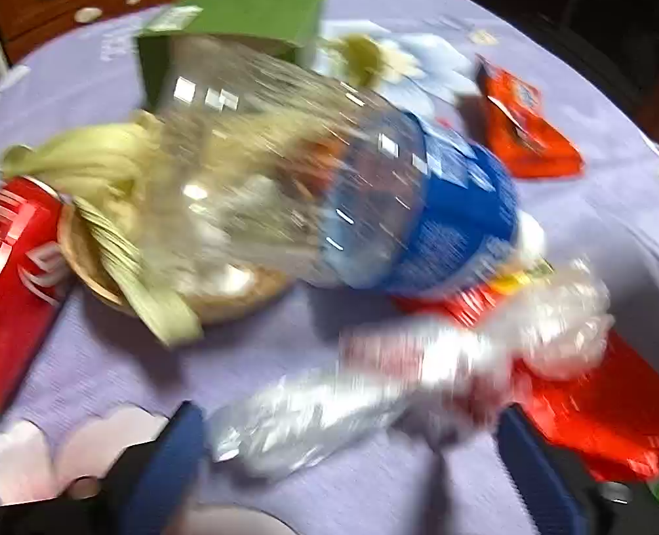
the blue label located at column 460, row 212 depth (from camera): 11.7 centimeters
distance from camera to pixel column 343, row 6: 36.8 centimeters
deeper object, the purple tablecloth located at column 360, row 532 vs pixel column 114, row 389: pixel column 114, row 389
sensor-to-wicker basket located at column 229, row 296 distance: 13.1 centimeters
Euclidean distance the blue label located at column 460, row 212 to pixel column 416, row 460: 9.3 centimeters
